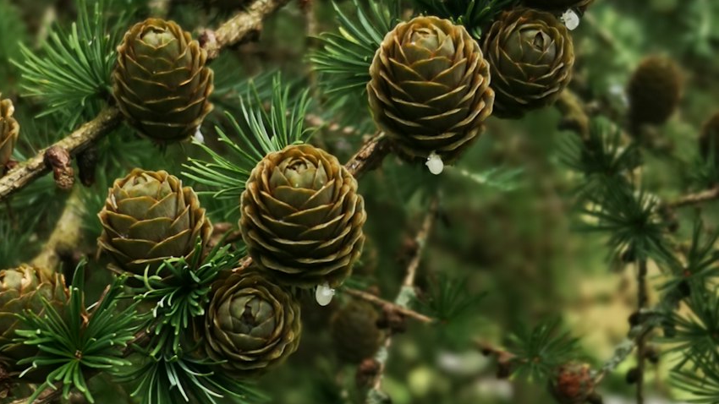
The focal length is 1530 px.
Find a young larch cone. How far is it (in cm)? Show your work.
Pixel: (430, 88)
Endpoints: (423, 17), (444, 161)
Size in the image = sqrt((444 - 423)**2 + (161 - 17)**2) = 146 px
Real size ~ 3.0 cm
Depth = focal length * real size / size in the image = 1530 * 3.0 / 146 = 31.4 cm
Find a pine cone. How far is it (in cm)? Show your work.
Pixel: (303, 216)
Endpoints: (285, 148), (320, 283)
Size in the image = sqrt((320 - 285)**2 + (283 - 148)**2) = 139 px
Real size ~ 2.8 cm
Depth = focal length * real size / size in the image = 1530 * 2.8 / 139 = 30.8 cm
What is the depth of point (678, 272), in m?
0.39
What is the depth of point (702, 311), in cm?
36.6
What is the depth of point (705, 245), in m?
0.39
